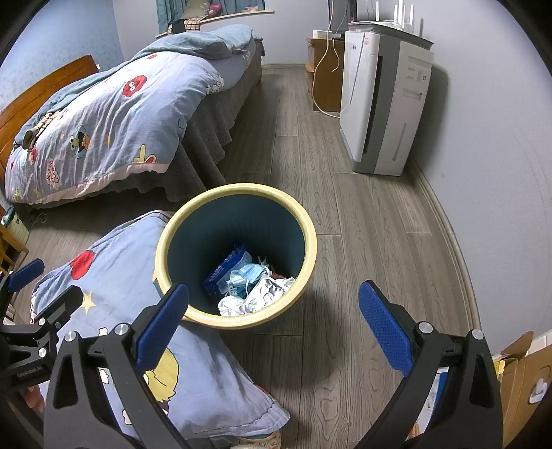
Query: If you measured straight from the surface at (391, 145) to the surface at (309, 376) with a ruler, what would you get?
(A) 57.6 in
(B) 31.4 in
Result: B
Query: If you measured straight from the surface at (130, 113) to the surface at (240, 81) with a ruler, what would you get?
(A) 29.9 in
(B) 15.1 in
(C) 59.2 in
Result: A
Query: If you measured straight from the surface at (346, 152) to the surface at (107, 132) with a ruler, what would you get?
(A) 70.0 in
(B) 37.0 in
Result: B
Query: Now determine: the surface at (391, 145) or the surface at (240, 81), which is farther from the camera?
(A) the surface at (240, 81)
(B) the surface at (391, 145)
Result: A
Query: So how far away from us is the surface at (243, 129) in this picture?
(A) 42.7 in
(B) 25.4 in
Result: A
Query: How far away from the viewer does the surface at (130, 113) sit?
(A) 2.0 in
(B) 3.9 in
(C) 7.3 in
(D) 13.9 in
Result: D
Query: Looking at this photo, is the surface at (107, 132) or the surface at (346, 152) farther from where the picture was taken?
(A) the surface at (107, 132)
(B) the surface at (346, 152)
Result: B
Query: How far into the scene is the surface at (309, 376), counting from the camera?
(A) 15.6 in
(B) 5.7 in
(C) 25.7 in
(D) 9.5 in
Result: A
